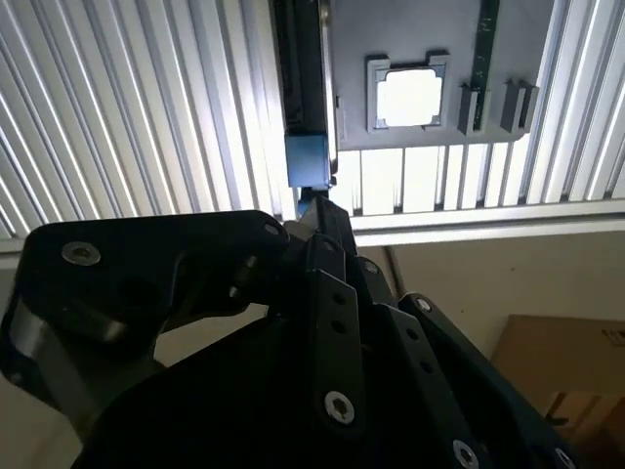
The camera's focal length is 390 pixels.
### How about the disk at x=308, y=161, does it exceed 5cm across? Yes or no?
No

